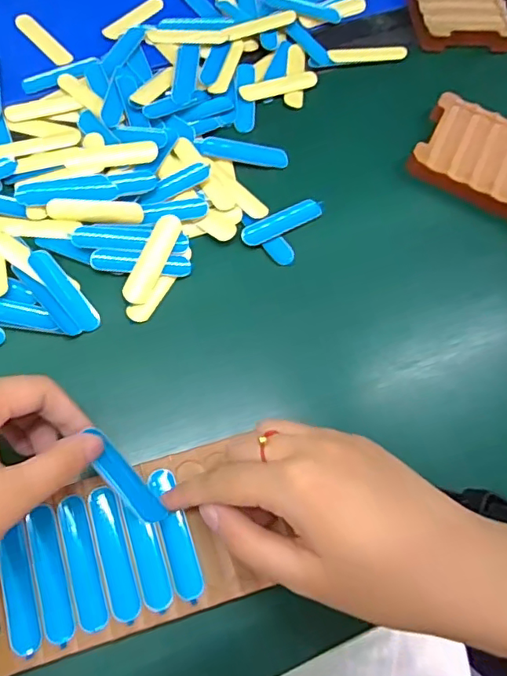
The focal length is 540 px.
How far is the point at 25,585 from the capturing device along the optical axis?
0.25 meters

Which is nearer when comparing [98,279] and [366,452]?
[366,452]

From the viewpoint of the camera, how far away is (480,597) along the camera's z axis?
22.0 cm

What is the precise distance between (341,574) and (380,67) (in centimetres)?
38.3

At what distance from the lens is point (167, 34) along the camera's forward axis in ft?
1.35

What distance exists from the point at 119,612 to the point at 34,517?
6.1 centimetres

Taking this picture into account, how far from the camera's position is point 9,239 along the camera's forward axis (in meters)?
0.32

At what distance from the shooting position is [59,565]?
0.26 metres

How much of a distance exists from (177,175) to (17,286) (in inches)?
4.97

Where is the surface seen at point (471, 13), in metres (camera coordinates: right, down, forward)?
(0.174, -0.267, 0.460)

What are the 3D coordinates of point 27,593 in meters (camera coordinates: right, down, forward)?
(-0.109, 0.121, 0.248)

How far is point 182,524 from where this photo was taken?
0.27m

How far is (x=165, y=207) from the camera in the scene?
1.140ft

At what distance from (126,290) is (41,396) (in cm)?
10.8

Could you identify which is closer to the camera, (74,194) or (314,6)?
(74,194)

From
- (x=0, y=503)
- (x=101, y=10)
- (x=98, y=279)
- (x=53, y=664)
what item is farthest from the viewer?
(x=101, y=10)

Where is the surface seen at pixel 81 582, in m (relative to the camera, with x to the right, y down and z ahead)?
(-0.084, 0.118, 0.255)

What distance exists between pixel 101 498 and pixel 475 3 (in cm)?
48.7

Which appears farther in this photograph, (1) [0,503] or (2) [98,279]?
(2) [98,279]

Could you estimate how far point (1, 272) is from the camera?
1.029 feet

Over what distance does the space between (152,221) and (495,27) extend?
330 mm

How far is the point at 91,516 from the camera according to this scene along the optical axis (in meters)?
0.27

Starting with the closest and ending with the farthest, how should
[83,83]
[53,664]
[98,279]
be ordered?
[53,664] → [98,279] → [83,83]
